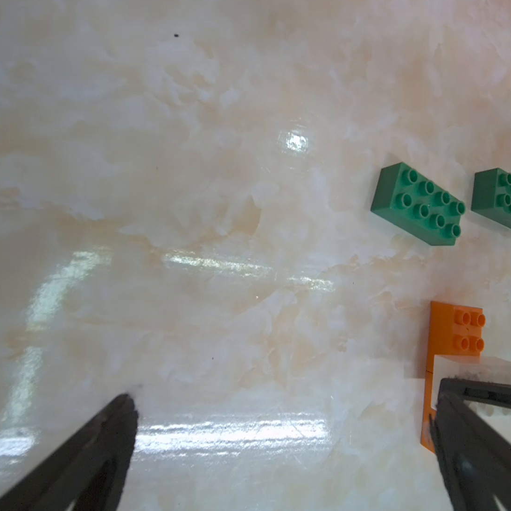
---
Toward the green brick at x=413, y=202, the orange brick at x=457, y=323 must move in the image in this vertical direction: up.
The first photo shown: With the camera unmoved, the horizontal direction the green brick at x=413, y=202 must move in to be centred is left.
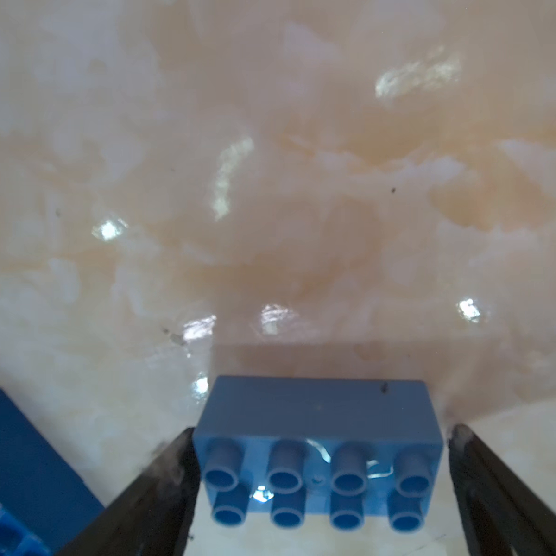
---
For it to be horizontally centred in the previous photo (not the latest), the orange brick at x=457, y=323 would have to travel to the left.
